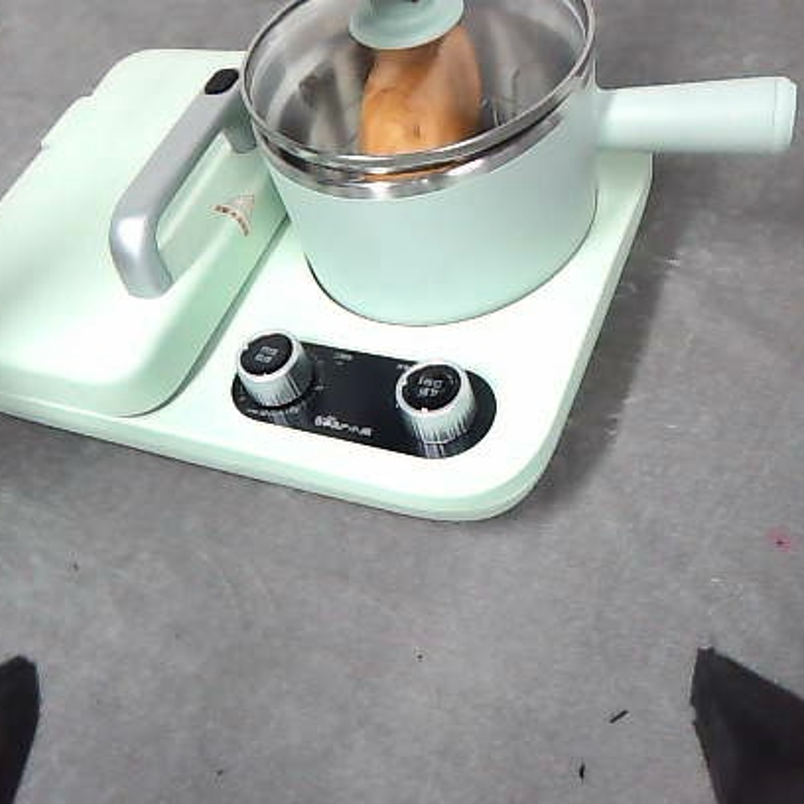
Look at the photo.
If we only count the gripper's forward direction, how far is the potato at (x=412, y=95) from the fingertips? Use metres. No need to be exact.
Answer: 0.32 metres
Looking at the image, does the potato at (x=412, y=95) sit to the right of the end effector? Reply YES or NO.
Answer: YES
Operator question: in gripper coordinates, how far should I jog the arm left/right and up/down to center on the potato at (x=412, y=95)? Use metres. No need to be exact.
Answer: 0.02 metres right and 0.08 metres up
